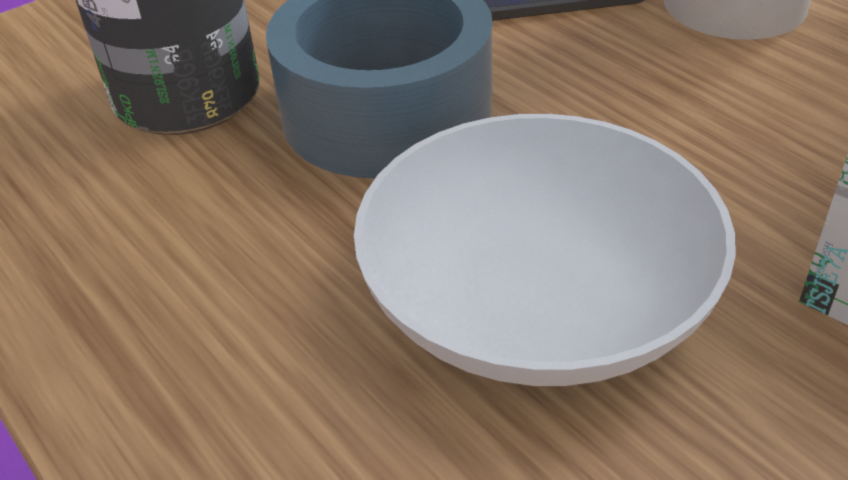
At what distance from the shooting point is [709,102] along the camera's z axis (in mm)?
443

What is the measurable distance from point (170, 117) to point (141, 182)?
0.116ft

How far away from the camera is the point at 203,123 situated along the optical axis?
43.8 cm

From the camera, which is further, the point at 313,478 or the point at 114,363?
the point at 114,363

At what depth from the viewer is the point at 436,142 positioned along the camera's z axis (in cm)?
37.2

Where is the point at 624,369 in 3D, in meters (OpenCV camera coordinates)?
(0.063, 0.041, 0.291)

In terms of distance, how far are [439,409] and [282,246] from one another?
4.17 inches

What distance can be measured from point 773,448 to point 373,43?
10.71 inches

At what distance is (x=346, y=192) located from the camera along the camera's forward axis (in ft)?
1.334

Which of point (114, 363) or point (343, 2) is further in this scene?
point (343, 2)

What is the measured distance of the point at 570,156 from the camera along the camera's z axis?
1.255 ft

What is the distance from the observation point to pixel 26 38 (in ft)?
1.699

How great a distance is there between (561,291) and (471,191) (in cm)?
5.9

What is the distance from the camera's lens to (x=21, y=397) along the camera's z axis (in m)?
0.331

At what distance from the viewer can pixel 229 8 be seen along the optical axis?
0.419 metres

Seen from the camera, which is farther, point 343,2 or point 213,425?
point 343,2

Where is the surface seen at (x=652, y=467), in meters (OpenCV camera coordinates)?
(0.073, 0.073, 0.298)

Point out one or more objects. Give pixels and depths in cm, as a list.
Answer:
- bowl (544, 248): 36.9 cm
